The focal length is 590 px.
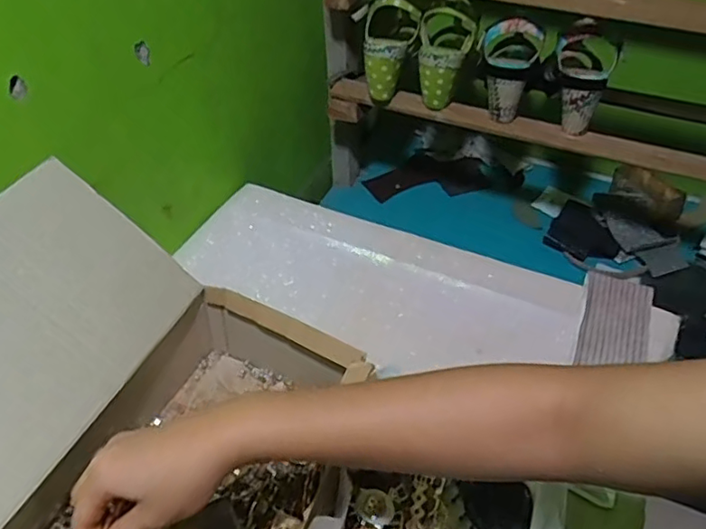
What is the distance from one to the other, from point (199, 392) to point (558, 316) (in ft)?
1.413

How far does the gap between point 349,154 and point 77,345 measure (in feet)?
2.203

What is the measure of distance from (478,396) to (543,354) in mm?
370

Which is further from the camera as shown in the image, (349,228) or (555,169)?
(555,169)

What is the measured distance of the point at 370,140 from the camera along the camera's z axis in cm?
118.3

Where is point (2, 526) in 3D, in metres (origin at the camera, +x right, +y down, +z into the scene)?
(-0.255, 0.190, 0.461)

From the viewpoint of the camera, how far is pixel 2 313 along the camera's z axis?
1.668 feet

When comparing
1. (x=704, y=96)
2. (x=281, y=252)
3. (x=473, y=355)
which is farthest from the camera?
(x=704, y=96)

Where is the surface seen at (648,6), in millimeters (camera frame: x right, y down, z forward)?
(343, -298, 650)

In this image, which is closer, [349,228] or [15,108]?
[15,108]

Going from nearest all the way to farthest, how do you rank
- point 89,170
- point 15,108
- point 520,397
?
point 520,397
point 15,108
point 89,170

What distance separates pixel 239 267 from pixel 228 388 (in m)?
0.189

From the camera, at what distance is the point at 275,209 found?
2.799 feet

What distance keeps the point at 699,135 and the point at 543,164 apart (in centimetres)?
32.0

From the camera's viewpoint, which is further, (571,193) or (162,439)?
(571,193)

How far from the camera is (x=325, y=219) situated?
2.735ft

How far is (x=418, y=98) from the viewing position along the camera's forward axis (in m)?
0.861

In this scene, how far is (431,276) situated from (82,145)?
16.93 inches

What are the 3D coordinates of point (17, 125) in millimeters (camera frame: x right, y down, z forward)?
(-298, -125, 532)

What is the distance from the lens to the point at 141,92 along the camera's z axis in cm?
65.5

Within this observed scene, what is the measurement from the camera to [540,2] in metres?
0.703

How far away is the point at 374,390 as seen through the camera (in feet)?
1.238

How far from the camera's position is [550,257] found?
1.001 meters
